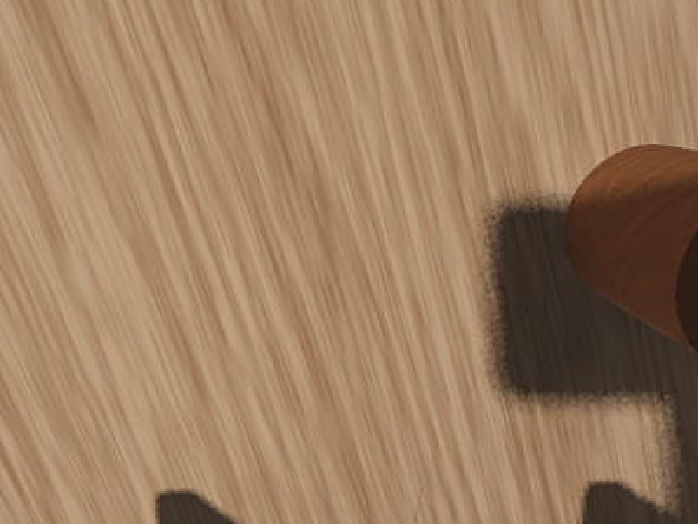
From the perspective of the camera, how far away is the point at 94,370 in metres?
0.138

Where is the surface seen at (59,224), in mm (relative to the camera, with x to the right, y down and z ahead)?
(-53, -7, 129)

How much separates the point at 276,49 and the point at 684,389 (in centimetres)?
11.1

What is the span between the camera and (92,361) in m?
0.137

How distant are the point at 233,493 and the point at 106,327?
0.147ft

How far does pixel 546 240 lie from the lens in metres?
0.146

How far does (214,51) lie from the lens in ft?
0.414

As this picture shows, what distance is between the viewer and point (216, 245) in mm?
135

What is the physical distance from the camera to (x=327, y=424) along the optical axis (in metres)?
0.149

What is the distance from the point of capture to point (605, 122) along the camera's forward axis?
0.463 ft

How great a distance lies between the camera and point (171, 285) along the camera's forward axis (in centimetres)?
13.6

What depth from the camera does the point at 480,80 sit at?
135mm

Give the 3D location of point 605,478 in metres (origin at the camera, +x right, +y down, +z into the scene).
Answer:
(0.056, 0.048, 0.163)

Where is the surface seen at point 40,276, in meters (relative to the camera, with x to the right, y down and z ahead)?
(-0.058, 0.003, 0.131)
